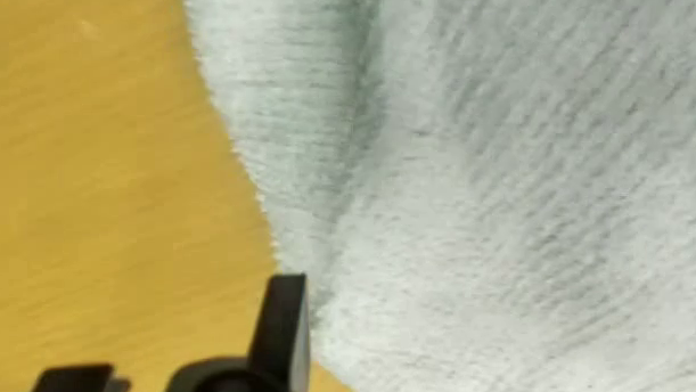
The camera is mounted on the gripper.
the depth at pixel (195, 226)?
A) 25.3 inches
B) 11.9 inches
B
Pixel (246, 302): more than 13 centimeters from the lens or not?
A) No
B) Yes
B
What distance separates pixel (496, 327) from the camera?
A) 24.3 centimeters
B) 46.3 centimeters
A
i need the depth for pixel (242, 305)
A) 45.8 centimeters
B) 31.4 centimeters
B
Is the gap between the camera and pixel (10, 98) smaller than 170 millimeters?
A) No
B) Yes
A
